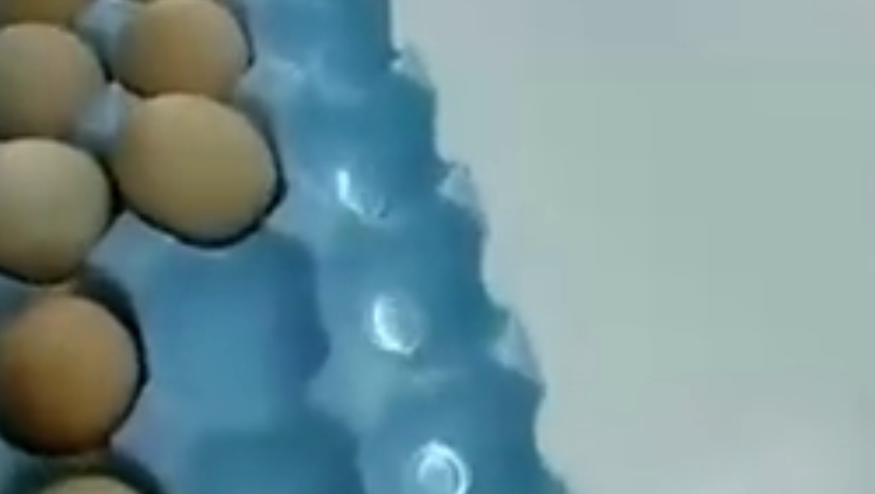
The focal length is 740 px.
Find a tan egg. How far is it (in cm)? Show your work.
Position in the image: (197, 173)
Opposite edges: (120, 129), (270, 204)
Span in pixels = √((270 - 120)² + (204 - 129)²) = 168 px
Real span ≈ 4.5 cm
Distance = focal length · real span / span in pixels = 740 · 4.5 / 168 = 19.8 cm
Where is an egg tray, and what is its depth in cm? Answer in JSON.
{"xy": [330, 425], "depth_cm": 17.6}
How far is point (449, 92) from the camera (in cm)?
26.7
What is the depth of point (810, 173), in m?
0.266
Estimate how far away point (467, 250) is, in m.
0.204
